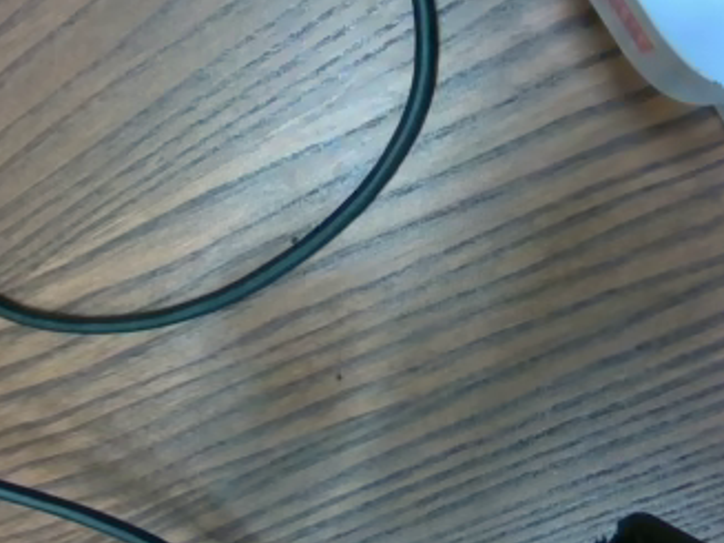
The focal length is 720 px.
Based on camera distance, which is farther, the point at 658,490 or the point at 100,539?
the point at 100,539

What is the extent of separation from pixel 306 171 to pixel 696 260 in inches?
3.51

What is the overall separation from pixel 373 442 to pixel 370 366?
20mm

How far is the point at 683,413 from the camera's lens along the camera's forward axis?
0.566 ft

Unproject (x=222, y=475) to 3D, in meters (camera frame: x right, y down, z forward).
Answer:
(-0.038, 0.055, 0.189)

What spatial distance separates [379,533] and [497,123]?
0.105m

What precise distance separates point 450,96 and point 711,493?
0.108 metres

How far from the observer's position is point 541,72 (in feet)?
0.545

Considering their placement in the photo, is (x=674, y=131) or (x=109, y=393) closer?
(x=674, y=131)

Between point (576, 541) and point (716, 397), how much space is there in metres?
0.047

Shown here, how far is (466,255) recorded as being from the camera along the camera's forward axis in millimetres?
173

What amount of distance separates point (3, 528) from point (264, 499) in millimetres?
83

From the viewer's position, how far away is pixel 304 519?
0.187 m

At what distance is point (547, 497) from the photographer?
0.179m

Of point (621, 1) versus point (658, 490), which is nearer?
point (621, 1)

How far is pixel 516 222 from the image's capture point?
17.1 cm

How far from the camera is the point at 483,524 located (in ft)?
0.596

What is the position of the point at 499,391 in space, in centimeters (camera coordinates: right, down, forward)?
(3.2, 2.9, 17.7)

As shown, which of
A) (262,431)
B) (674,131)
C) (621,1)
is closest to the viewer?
(621,1)

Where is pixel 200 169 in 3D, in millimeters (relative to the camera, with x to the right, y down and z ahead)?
(-41, -26, 178)

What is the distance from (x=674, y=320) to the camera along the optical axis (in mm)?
170

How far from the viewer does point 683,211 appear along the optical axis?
0.167 m

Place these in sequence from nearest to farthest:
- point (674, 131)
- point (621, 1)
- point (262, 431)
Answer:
point (621, 1), point (674, 131), point (262, 431)
